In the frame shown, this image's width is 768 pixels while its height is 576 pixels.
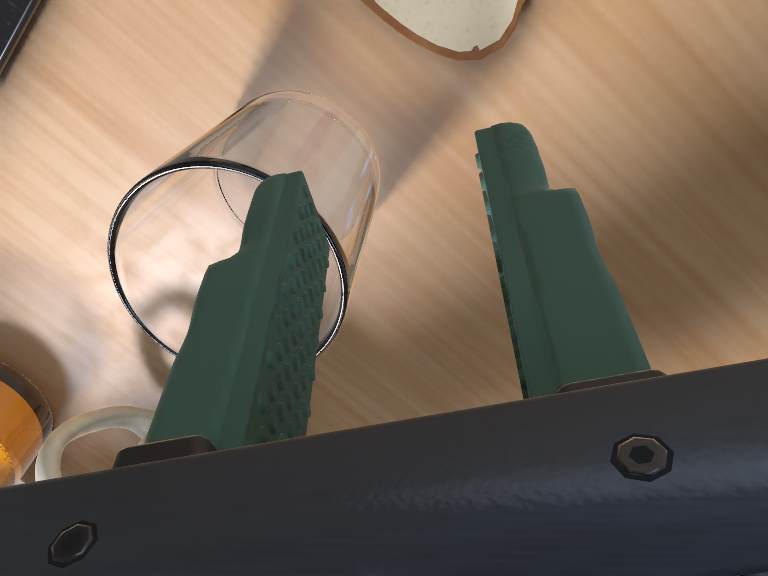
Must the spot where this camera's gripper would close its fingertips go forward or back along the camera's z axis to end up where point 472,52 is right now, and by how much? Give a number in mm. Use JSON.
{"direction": "forward", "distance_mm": 110}

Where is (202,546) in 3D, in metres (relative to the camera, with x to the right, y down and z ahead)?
(-0.015, 0.022, 0.062)

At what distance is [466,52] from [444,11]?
0.016 metres

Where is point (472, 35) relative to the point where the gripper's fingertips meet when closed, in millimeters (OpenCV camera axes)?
(28, -69, 107)

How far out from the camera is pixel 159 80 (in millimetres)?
300

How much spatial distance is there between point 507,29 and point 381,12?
0.045 meters

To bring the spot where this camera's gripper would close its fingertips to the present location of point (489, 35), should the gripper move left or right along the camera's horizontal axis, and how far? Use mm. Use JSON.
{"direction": "right", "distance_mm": 34}

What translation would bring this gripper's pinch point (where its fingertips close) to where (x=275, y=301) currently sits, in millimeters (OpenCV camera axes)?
(-20, 22, -38)

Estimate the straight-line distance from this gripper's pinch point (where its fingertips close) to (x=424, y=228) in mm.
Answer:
165

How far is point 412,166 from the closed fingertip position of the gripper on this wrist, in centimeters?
15.3

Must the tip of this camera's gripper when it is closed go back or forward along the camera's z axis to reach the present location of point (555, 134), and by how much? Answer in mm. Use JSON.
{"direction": "forward", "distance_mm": 134}

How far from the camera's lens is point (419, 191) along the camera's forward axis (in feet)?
1.006

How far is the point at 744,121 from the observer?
0.271m

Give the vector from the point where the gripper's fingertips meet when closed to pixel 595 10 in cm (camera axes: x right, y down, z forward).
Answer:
(7.2, -7.9, 10.8)

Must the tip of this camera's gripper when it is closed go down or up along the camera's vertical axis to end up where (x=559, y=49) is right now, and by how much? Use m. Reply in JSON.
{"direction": "up", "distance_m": 0.068}

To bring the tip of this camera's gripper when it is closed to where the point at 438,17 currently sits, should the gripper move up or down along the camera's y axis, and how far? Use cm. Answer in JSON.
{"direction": "up", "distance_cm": 7.5}

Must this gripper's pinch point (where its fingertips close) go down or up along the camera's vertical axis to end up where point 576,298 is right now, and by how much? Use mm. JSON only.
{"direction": "down", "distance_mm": 21}

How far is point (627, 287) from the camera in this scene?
0.314 metres

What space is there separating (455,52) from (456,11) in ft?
0.046

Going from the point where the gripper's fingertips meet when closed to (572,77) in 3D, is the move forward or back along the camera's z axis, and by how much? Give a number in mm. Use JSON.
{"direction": "forward", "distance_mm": 121}
